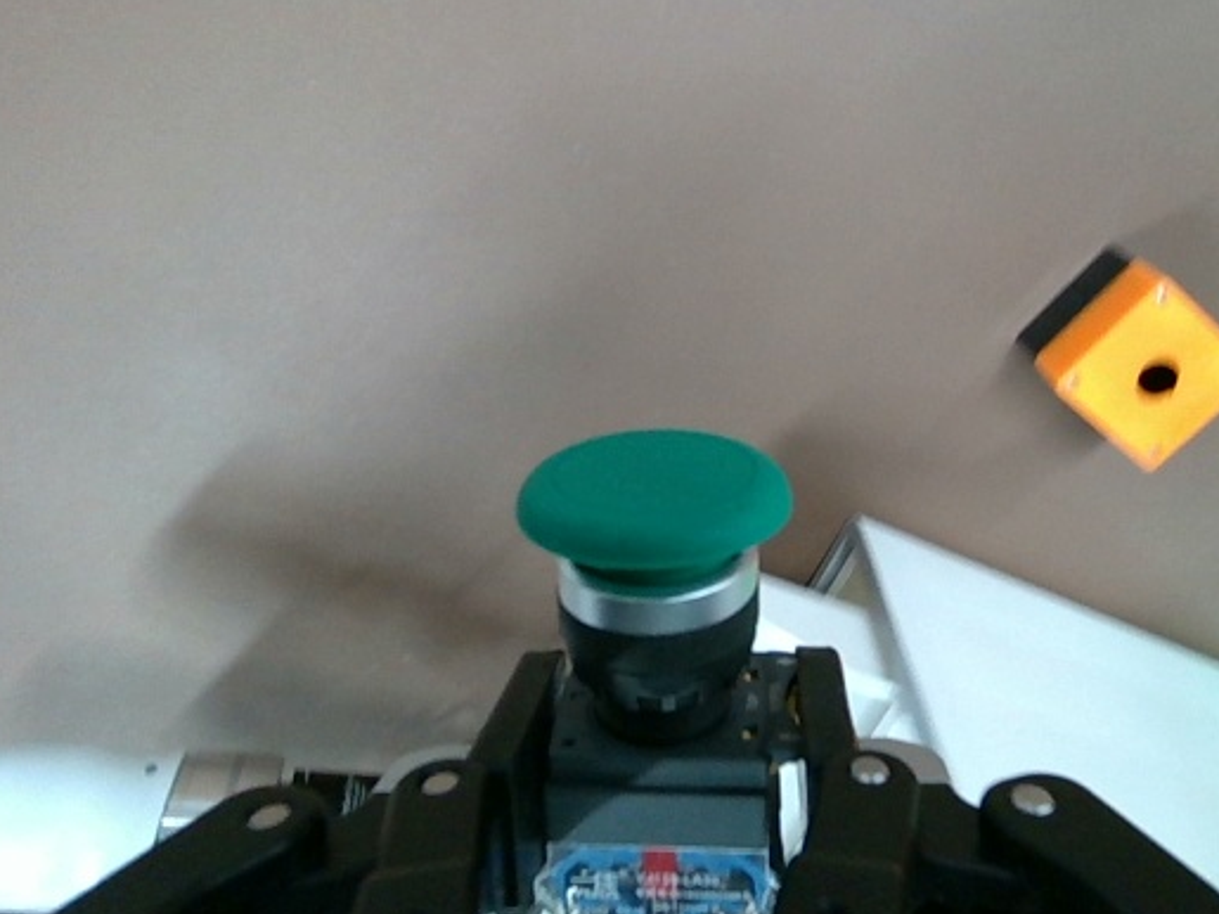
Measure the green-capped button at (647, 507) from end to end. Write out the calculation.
Actual span ≈ 3.8 cm
Endpoints: (517, 507), (791, 507)
Span in the image = 791 - 517 = 274 px
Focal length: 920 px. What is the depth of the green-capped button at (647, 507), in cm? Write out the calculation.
Distance from the camera = focal length × actual span / span in the image = 920 × 3.8 / 274 = 12.8 cm
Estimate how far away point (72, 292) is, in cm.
47.7
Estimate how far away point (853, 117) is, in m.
0.457
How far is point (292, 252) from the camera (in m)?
0.474
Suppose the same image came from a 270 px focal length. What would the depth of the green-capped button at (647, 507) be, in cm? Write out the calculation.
Distance from the camera = focal length × actual span / span in the image = 270 × 3.8 / 274 = 3.7 cm
